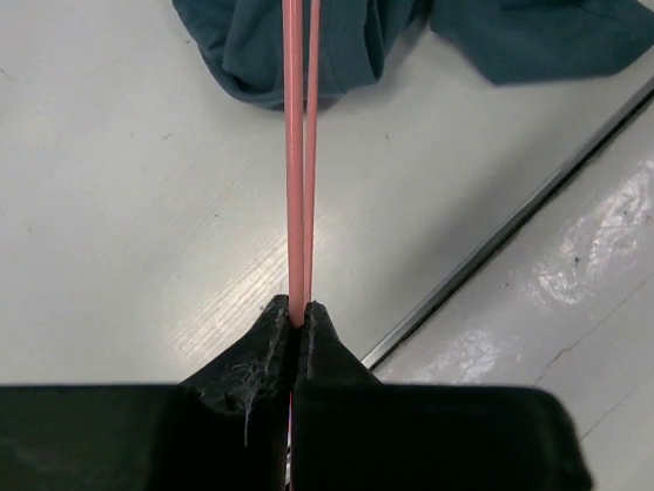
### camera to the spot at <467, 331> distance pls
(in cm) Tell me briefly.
The spot at <467, 331> sits 35.4cm from the camera.

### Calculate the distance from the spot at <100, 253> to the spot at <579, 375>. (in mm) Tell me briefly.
Between the spot at <100, 253> and the spot at <579, 375>, the distance is 394mm.

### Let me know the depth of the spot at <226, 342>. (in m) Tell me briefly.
From the viewpoint of this photo, the spot at <226, 342> is 0.373m away.

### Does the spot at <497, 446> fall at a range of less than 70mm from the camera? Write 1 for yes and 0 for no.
1

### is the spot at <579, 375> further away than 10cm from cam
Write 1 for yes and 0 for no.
1

